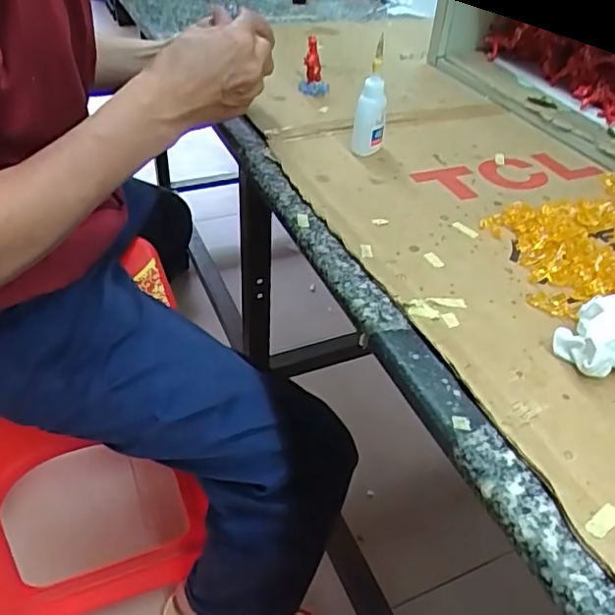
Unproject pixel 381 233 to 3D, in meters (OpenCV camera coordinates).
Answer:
(0.054, -0.054, 0.419)

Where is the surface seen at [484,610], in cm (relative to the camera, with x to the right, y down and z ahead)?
(29.4, 50.2, 95.6)

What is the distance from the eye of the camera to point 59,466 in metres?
1.10

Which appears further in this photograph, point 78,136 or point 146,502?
point 146,502

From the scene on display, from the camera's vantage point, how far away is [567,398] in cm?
30.5

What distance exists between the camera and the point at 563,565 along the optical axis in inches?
9.59

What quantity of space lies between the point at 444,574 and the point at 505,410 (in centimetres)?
81.4

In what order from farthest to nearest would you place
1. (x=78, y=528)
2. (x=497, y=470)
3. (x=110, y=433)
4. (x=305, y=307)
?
(x=305, y=307) > (x=78, y=528) > (x=110, y=433) > (x=497, y=470)

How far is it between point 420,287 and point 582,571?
184mm

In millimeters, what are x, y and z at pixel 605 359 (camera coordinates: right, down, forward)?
(155, 27, 301)

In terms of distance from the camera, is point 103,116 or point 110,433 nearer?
point 103,116

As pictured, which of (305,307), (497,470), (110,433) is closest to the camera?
(497,470)

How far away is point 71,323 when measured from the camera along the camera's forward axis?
523 millimetres

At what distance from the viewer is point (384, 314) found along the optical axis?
0.36m

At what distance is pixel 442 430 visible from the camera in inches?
11.65

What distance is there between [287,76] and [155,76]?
26.4cm

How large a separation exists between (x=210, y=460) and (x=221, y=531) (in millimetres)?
104

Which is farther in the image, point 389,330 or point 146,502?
point 146,502

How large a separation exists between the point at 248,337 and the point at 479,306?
2.320ft

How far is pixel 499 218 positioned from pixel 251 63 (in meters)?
0.21

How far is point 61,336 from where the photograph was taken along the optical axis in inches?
20.25

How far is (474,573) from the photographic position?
0.99 meters

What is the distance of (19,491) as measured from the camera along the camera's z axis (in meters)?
1.08
